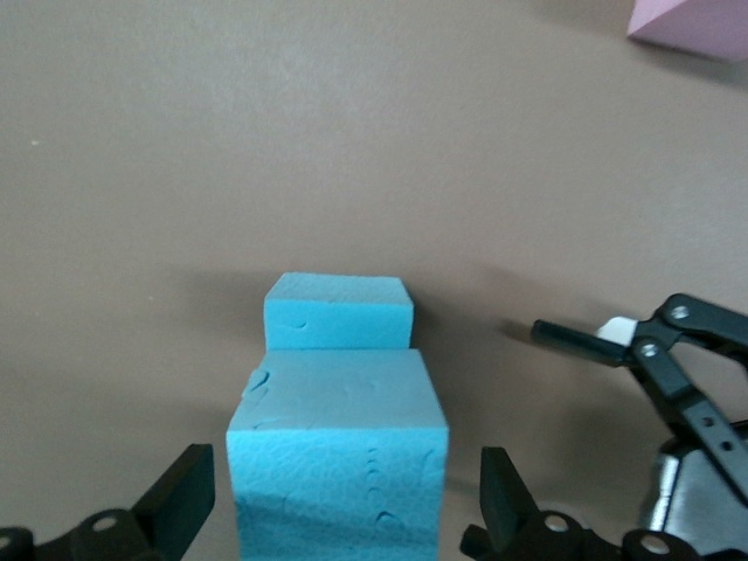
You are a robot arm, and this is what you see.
left/right shift for the sky-blue block @ (316, 310):
Left by 1.4 centimetres.
left/right shift for the pink block @ (710, 28):
Right by 15.7 centimetres.
the sky-blue block @ (316, 310) forward distance from tips along the tool axis:
1.7 centimetres.
